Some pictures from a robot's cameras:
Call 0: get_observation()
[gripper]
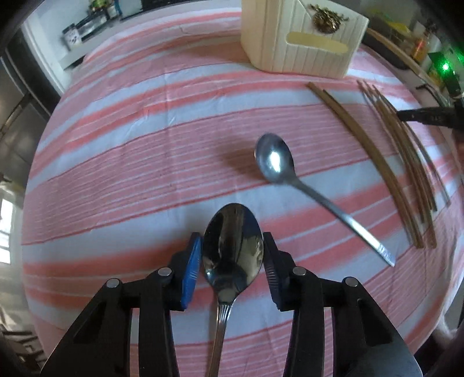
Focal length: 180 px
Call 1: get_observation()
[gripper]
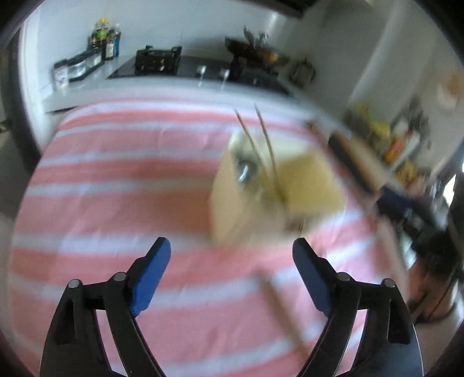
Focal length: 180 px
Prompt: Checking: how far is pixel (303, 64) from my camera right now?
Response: Its depth is about 81.5 cm.

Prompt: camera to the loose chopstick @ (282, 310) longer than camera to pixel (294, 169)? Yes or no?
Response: No.

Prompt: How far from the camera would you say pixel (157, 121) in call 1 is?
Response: The camera is 39.8 cm from pixel (157, 121) in call 1.

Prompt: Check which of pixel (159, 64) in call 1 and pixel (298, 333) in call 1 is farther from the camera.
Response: Looks like pixel (159, 64) in call 1.

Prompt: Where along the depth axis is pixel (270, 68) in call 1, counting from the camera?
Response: Maybe 63.2 cm.

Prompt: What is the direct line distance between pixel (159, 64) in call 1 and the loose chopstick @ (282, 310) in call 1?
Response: Roughly 83.8 cm.

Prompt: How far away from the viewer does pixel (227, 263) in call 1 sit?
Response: 24.9 cm from the camera.

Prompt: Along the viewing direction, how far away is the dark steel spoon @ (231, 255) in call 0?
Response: It's 9.4 cm away.

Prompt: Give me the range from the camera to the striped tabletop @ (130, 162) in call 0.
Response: Around 14.9 cm.

